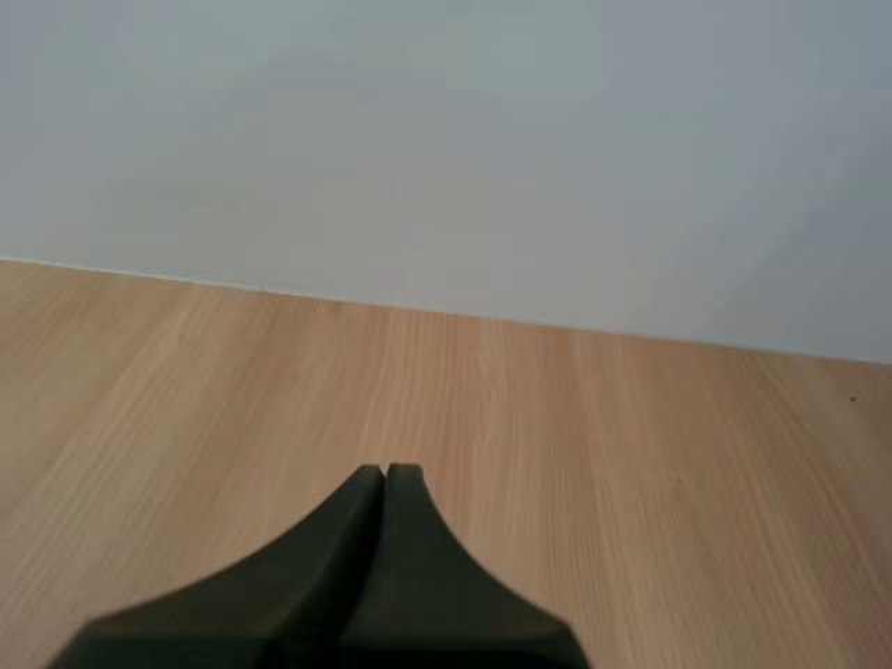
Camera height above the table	0.302 m
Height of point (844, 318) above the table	0.045 m
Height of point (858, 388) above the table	0.000 m
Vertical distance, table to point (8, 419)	0.000 m
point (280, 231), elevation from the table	0.064 m
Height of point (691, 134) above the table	0.183 m
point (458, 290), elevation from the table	0.025 m
